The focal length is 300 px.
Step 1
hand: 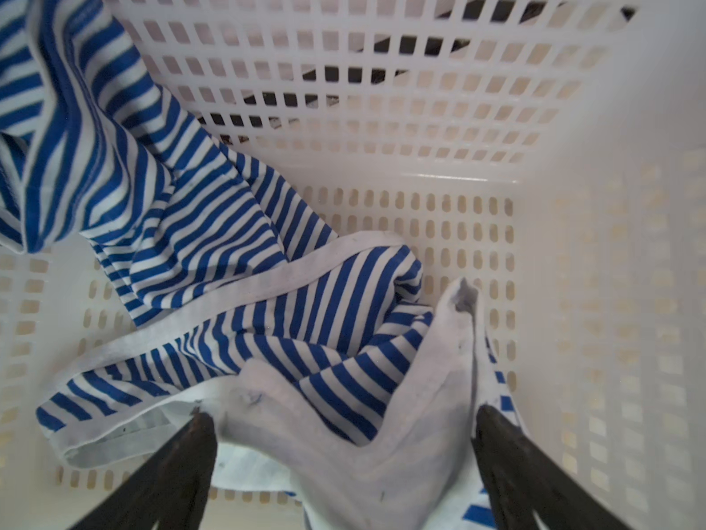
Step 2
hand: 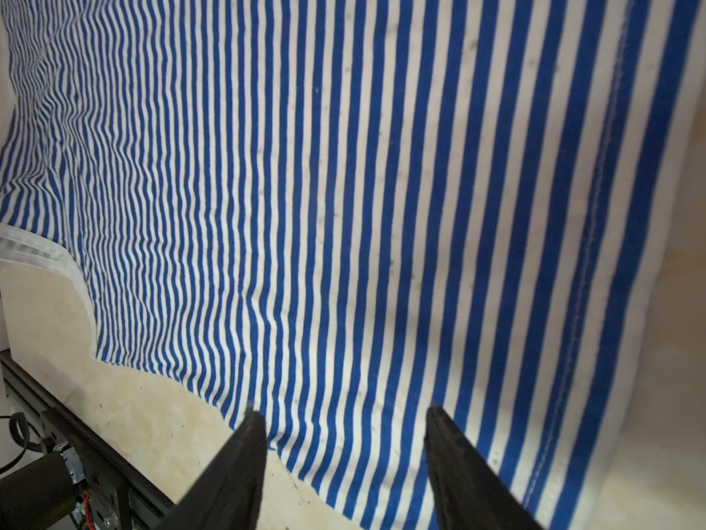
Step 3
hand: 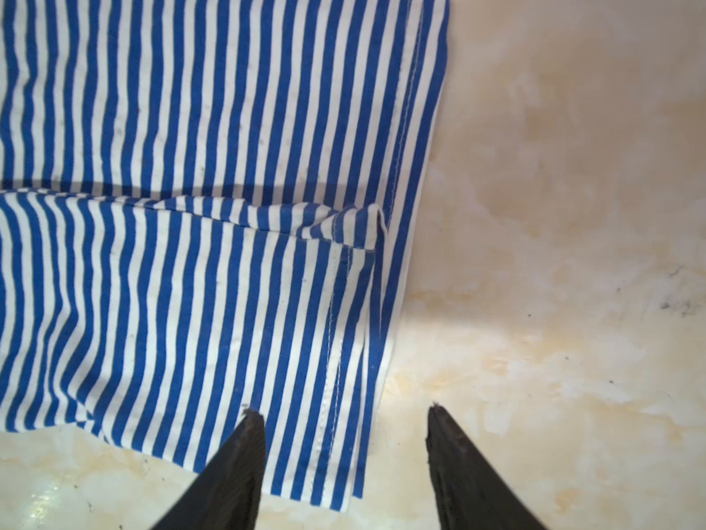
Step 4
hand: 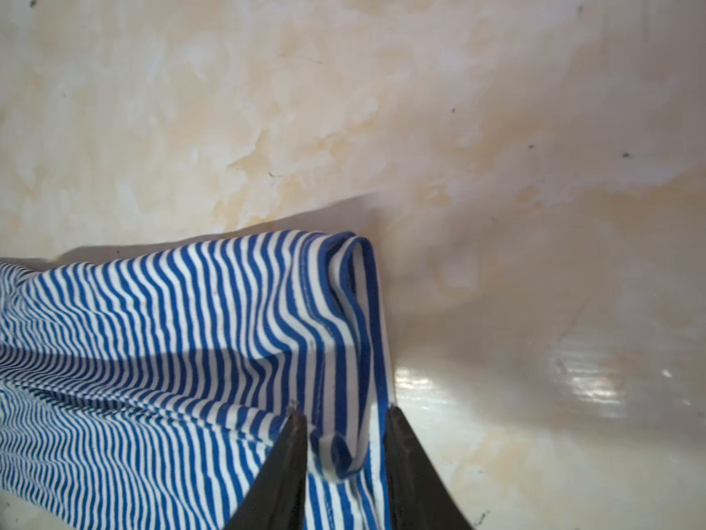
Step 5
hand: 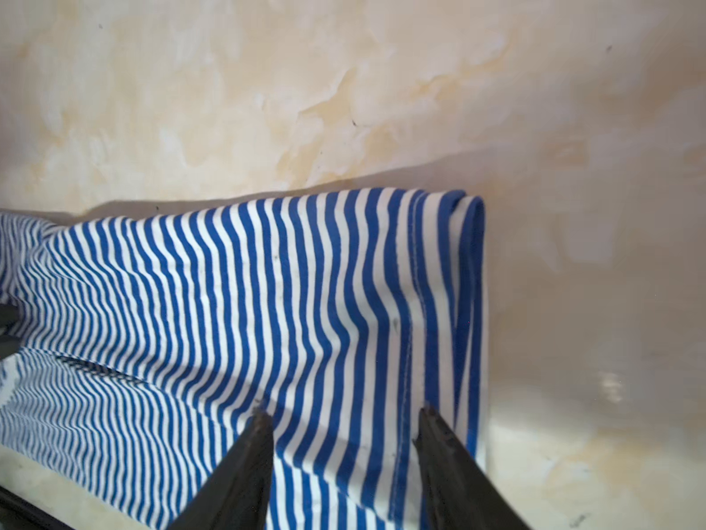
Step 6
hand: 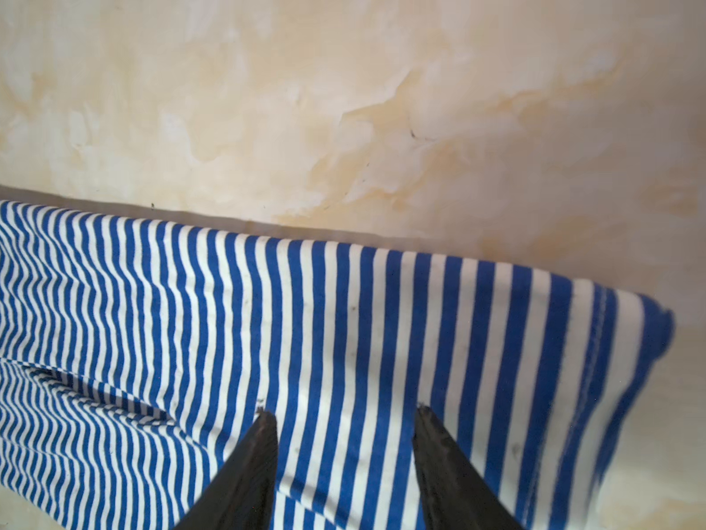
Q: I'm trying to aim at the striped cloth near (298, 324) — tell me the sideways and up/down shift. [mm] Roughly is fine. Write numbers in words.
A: Left eighteen millimetres, up six millimetres.
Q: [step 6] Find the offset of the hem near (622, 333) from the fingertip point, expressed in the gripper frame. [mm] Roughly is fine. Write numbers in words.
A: Right eighty-three millimetres, up twenty-nine millimetres, forward seven millimetres.
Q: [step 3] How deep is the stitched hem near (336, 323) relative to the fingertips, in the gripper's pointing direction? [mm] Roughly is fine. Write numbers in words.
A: Fifty-two millimetres.
